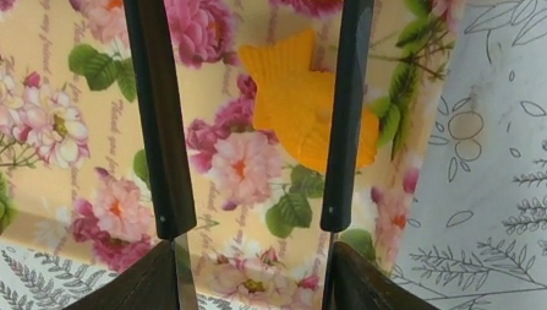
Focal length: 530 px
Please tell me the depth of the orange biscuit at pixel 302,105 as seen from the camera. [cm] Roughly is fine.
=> 20
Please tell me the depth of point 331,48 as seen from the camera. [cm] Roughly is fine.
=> 20
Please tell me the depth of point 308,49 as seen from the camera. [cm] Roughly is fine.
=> 20
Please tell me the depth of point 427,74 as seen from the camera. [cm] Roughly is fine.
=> 19
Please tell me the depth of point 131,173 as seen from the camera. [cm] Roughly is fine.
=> 24
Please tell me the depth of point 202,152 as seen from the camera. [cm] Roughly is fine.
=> 23
